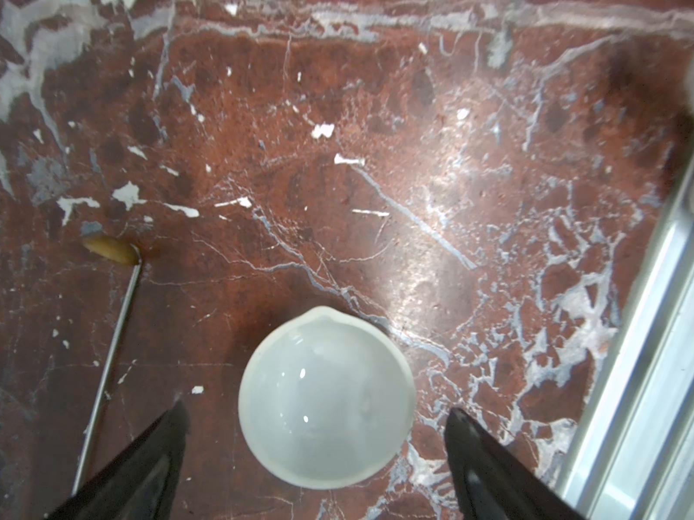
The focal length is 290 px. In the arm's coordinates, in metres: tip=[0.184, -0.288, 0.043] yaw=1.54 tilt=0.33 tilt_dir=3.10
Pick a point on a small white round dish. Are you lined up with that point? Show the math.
Small white round dish: pixel (326, 391)
Spot straight below the gripper: (312, 385)
Gap right in the image ≈ 0.006 m
Gap up in the image ≈ -0.003 m
Image right, in the arm's axes = (cos(yaw), sin(yaw)) = (cos(1.54), sin(1.54)) = (0.031, 1.000)
Image up, in the arm's axes = (-sin(yaw), cos(yaw)) = (-1.000, 0.031)
Move = gap right × image right + gap up × image up = 0.006 × (0.031, 1.000) + (-0.003) × (-1.000, 0.031) = (0.003, 0.006) m
New position = tip + move = (0.184, -0.288) + (0.003, 0.006) = (0.187, -0.282) m
Distance to move = √(0.003² + 0.006²) = 0.007 m
Lined up (within 0.02 m)? 0.007 < 0.02, so yes
